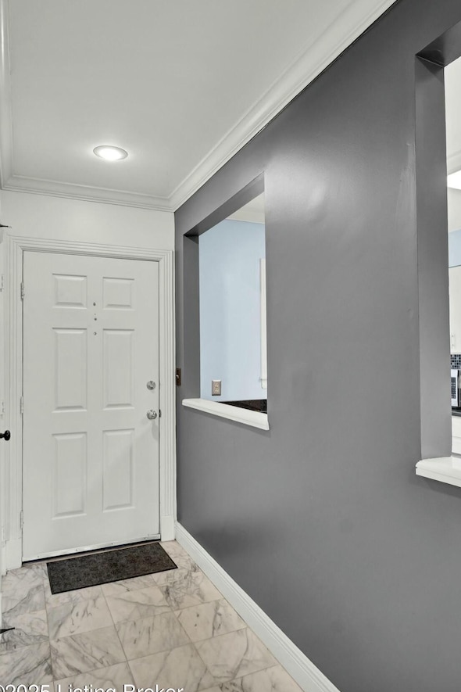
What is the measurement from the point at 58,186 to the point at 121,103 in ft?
3.53

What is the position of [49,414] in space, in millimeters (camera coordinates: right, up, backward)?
(-1132, -431, -3083)

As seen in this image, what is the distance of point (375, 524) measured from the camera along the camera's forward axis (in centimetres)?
149

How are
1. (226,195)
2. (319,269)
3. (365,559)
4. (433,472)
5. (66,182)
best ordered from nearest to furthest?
(433,472) < (365,559) < (319,269) < (226,195) < (66,182)

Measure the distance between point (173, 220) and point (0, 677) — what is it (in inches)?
107

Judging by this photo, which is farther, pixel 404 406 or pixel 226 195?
pixel 226 195

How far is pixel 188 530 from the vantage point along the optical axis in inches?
124

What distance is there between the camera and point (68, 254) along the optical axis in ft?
10.4

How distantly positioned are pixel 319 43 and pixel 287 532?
1845 mm

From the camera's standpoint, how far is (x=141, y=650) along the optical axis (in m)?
2.11

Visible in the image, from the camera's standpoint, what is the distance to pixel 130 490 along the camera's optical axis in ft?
10.8

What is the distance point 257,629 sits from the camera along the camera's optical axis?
7.18 feet

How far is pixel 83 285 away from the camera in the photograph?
319 centimetres

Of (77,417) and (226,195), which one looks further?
(77,417)

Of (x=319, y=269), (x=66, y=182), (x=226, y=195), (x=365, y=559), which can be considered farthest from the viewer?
(x=66, y=182)

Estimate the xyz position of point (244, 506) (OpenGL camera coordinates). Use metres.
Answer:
(0.07, -0.78, -2.37)

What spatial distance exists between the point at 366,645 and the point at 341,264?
4.01 feet

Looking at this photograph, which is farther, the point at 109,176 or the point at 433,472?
the point at 109,176

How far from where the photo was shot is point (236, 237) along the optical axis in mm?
3815

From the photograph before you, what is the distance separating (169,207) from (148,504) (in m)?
2.05

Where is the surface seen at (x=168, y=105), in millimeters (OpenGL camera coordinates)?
(-277, 1073, -2204)

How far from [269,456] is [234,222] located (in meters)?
2.21

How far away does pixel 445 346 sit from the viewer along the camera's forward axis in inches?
54.3
